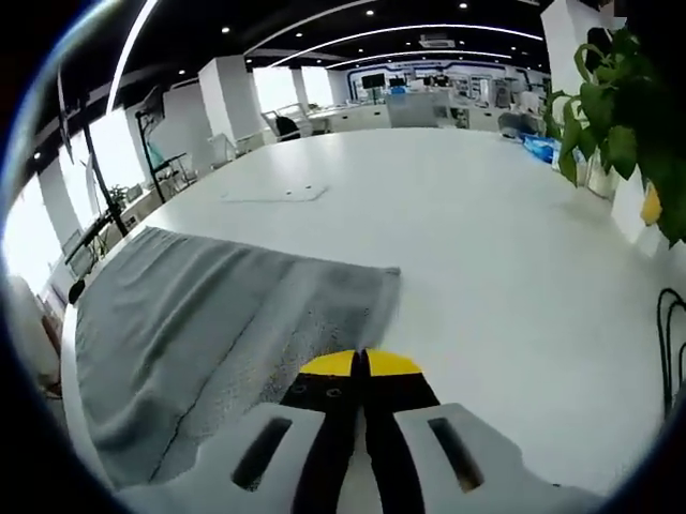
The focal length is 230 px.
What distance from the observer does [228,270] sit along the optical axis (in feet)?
0.688

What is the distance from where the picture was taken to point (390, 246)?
20.0cm

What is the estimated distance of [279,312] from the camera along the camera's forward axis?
0.159 meters

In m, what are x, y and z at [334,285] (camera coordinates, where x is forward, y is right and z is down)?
(0.173, -0.015, 0.027)

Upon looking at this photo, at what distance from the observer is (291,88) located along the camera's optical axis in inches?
191.72

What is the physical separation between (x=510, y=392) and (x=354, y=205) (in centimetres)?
25.0

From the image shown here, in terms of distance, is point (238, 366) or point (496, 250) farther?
point (496, 250)

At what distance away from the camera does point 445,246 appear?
18.7cm

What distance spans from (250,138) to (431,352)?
4369 mm

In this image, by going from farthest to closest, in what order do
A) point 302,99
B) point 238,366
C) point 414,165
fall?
1. point 302,99
2. point 414,165
3. point 238,366

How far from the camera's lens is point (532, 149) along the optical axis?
0.381 meters

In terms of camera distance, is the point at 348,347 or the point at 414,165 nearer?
the point at 348,347

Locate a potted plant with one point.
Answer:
(622,119)

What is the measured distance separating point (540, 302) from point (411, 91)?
3.220m

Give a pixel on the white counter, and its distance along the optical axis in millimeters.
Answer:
(482, 246), 179 millimeters

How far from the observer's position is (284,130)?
2.242m

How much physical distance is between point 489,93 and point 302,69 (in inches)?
205.06

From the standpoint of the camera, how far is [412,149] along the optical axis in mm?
457

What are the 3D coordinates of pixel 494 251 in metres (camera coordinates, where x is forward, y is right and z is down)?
(0.172, 0.123, 0.001)
